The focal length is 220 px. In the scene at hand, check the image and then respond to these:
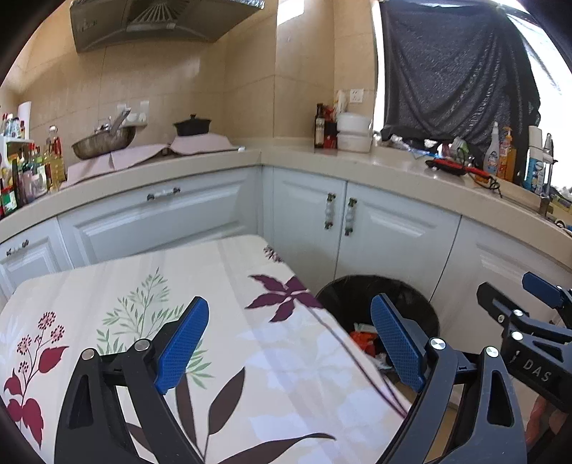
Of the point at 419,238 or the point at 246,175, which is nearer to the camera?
the point at 419,238

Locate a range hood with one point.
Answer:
[164,21]

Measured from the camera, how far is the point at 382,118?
1.014 meters

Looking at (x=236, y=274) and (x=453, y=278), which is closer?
(x=236, y=274)

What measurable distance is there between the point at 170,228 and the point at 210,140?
0.414 m

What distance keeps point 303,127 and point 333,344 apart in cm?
103.9

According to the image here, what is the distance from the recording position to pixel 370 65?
2.865ft

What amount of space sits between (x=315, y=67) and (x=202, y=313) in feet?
4.180

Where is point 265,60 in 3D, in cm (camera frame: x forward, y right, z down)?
(82.4, -10.3, -83.7)

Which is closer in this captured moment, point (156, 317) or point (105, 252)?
point (156, 317)

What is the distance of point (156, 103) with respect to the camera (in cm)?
89.9

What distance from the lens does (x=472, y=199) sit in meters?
0.341

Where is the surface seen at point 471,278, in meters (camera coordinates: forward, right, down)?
(0.395, 0.467, 0.113)

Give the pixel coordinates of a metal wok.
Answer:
(103,141)

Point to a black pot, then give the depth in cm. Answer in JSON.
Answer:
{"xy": [192, 126], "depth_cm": 84.9}

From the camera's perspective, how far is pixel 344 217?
2.172 feet

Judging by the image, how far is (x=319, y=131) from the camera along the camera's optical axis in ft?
3.237

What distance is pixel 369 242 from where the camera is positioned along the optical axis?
2.022 ft

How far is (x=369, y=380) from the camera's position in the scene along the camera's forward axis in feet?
0.625

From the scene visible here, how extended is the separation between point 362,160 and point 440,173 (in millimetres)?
303
